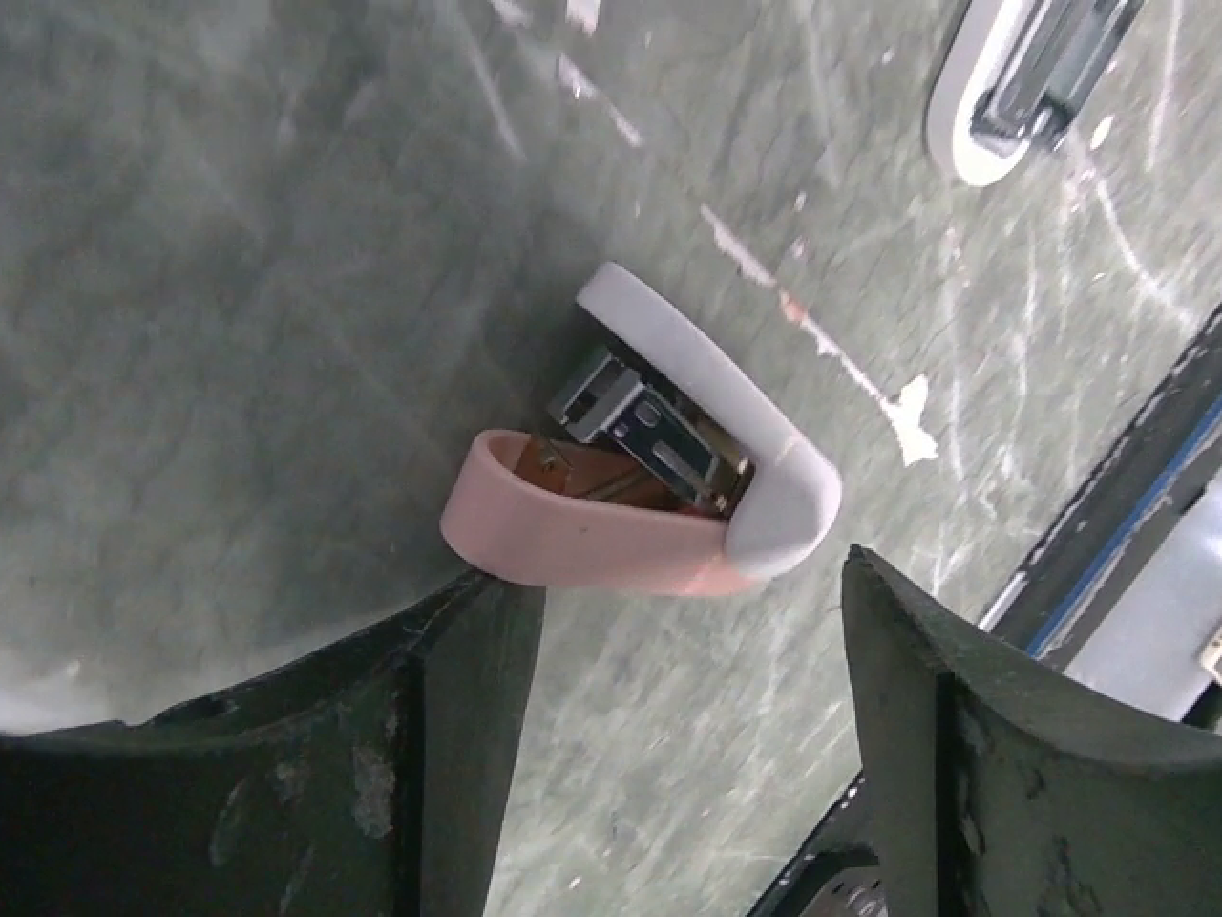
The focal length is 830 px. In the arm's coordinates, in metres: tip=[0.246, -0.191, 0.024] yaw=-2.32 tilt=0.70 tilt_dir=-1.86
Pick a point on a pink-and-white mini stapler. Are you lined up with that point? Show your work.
Pink-and-white mini stapler: pixel (680, 497)
Spot straight below the gripper: (687, 560)
Gap right in the picture ≈ -0.004 m
Gap up in the picture ≈ 0.019 m
Picture right, in the arm's axes = (cos(yaw), sin(yaw)) = (cos(-2.32), sin(-2.32)) = (-0.681, -0.732)
Picture up, in the arm's axes = (-sin(yaw), cos(yaw)) = (0.732, -0.681)
Move = gap right × picture right + gap up × picture up = -0.004 × (-0.681, -0.732) + 0.019 × (0.732, -0.681) = (0.017, -0.010) m
New position = tip + move = (0.246, -0.191) + (0.017, -0.010) = (0.263, -0.201) m
Length of the move = √(0.017² + (-0.010)²) = 0.01972 m
Lined up (within 0.02 m)? 0.01972 < 0.02, so yes
